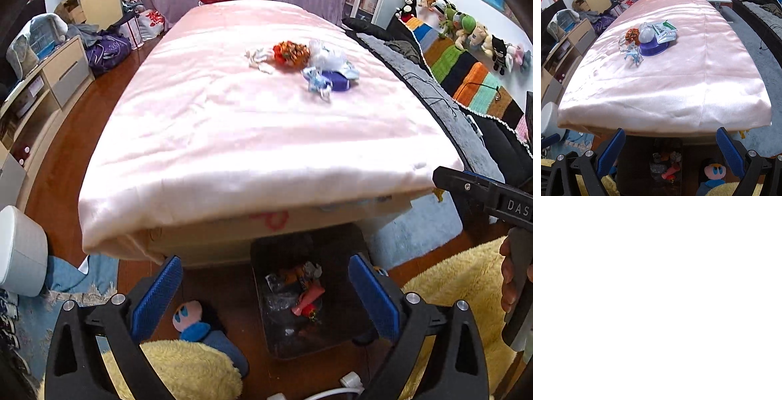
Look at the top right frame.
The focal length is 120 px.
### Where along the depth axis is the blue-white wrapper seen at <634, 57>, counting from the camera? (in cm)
approx. 22.5 cm

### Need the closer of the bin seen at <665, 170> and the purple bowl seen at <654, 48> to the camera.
the purple bowl

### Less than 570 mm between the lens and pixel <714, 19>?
yes

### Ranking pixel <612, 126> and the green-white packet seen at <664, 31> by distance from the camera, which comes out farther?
the green-white packet seen at <664, 31>

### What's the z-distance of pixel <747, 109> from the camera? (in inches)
approx. 5.2 in

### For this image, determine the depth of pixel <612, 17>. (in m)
approx. 1.551 m

